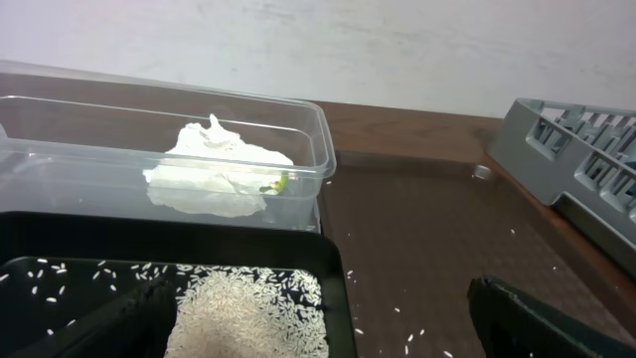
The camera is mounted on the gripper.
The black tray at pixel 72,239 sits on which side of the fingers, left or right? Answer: left
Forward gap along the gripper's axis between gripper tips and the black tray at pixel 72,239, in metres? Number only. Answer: 0.132
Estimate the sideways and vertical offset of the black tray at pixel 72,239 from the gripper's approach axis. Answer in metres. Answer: left 0.194, down 0.080
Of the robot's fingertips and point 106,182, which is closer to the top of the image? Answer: point 106,182
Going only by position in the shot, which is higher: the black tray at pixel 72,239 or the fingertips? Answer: the black tray at pixel 72,239
